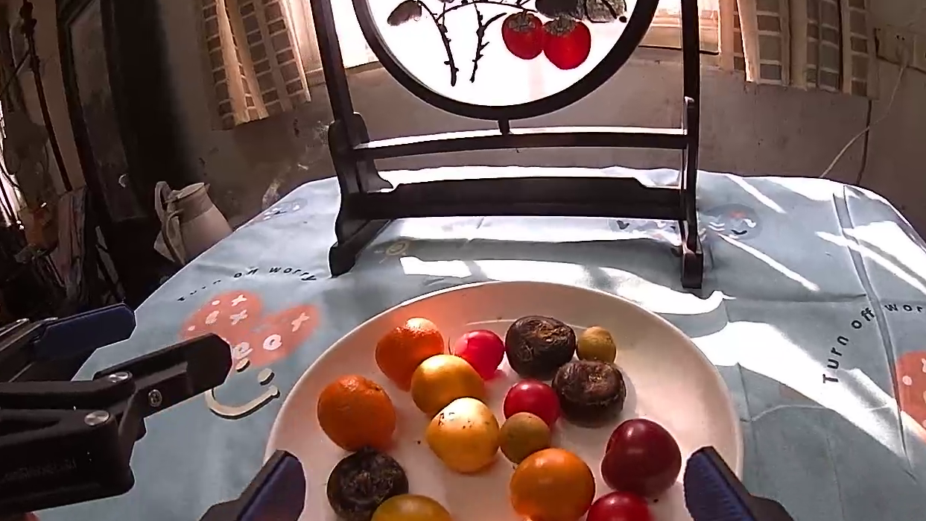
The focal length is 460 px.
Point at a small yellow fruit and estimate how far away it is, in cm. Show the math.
Location: (464, 434)
Edge pixels: (441, 410), (491, 461)
Size in pixels = sqrt((491 - 441)**2 + (461 - 410)**2) = 71 px
Physical size ~ 3.7 cm
Distance from the camera = focal length * physical size / size in pixels = 460 * 3.7 / 71 = 24.0 cm
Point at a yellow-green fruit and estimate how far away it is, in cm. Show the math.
Location: (526, 434)
Edge pixels: (500, 447), (545, 422)
Size in pixels = sqrt((545 - 500)**2 + (447 - 422)**2) = 51 px
Physical size ~ 2.6 cm
Distance from the camera = focal length * physical size / size in pixels = 460 * 2.6 / 51 = 23.5 cm
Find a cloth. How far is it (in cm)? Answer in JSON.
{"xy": [877, 396], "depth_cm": 21.5}
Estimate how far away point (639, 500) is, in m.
0.19
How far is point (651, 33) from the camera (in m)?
0.78
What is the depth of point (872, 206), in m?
0.40
